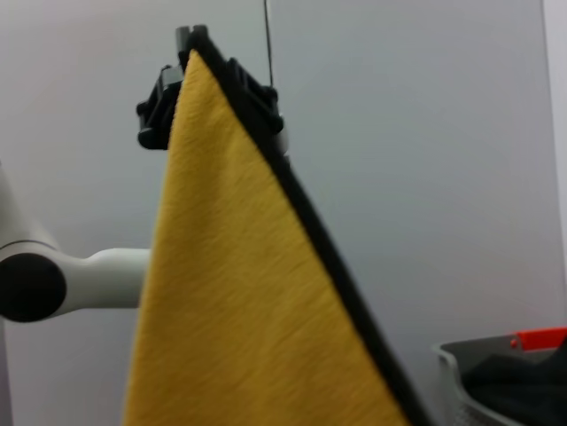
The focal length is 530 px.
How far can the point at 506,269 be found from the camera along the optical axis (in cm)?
75.0

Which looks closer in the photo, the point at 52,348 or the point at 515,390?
the point at 515,390

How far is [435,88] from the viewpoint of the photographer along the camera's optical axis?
75.5cm

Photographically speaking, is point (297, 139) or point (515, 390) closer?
point (515, 390)

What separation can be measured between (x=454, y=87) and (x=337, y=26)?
0.19 meters

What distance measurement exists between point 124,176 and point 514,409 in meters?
0.53

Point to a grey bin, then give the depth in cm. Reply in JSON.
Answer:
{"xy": [459, 371], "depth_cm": 55.7}

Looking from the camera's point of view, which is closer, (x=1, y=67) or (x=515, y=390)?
(x=515, y=390)

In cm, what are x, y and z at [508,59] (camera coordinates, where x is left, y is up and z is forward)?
(-30.9, 22.0, 76.6)

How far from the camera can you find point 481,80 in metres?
0.76

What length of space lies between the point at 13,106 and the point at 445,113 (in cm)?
58.2

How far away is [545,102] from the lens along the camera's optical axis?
0.77 m

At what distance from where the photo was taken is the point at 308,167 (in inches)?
28.93

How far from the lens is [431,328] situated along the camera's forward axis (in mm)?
736

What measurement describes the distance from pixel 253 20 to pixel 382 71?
0.19m

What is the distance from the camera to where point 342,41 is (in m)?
0.75

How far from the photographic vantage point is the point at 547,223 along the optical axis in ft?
2.49

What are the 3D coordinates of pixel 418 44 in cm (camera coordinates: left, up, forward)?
(-18.1, 23.8, 75.6)
